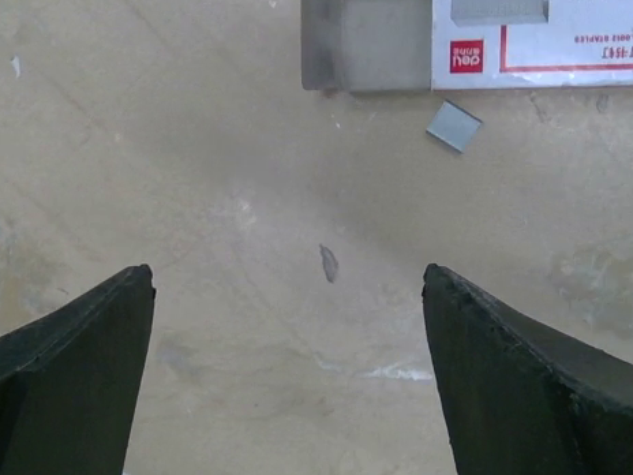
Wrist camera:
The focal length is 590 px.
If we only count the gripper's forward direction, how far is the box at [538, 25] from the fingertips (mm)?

78

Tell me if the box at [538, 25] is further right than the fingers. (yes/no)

yes

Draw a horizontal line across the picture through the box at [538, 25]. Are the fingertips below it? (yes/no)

yes

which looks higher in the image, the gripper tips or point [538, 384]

the gripper tips

